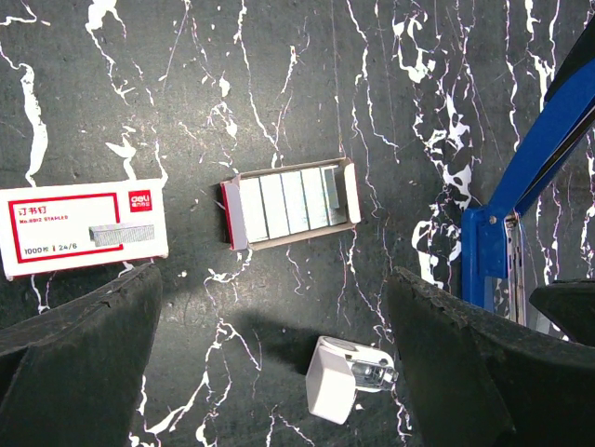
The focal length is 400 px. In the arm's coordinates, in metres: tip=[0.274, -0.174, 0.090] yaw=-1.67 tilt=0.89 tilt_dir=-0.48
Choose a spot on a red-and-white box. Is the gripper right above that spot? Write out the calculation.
Red-and-white box: pixel (71, 225)
Where the gripper would land: (216, 250)
Gap right in the picture ≈ -0.070 m
Gap up in the picture ≈ 0.016 m
Picture right, in the arm's axes = (cos(yaw), sin(yaw)) = (cos(-1.67), sin(-1.67)) = (-0.099, -0.995)
Picture up, in the arm's axes = (-sin(yaw), cos(yaw)) = (0.995, -0.099)
Move = gap right · picture right + gap up · picture up = -0.070 · (-0.099, -0.995) + 0.016 · (0.995, -0.099) = (0.023, 0.068) m
Target = tip + move = (0.274, -0.174) + (0.023, 0.068) = (0.297, -0.106) m
Distance to move = √(0.023² + 0.068²) = 0.072 m
Lined up (within 0.02 m)? 0.072 ≥ 0.02, so no
